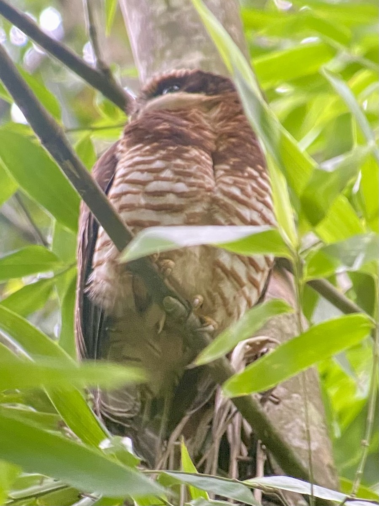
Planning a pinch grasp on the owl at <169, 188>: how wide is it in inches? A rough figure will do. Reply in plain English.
Close to 7 inches.
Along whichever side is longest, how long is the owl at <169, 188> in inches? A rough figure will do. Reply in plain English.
13 inches.
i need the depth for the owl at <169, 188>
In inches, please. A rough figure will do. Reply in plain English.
It's about 32 inches away.
